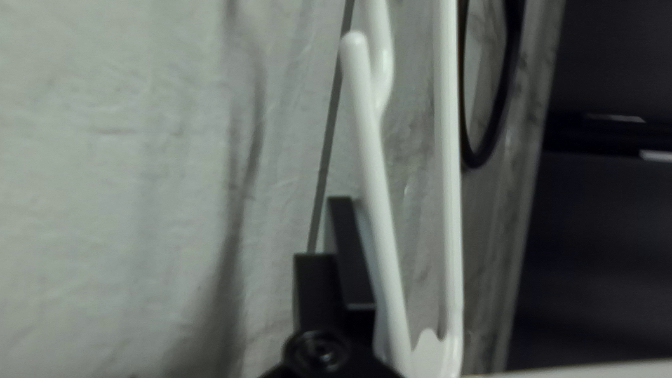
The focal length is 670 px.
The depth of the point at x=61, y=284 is 0.096 m.
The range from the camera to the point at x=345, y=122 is 0.209 m.
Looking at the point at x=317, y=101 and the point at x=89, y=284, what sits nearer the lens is the point at x=89, y=284.
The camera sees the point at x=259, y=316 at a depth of 0.165 m.
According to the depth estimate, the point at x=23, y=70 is 0.086 m from the camera.
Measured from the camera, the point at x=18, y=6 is 0.085 m away.
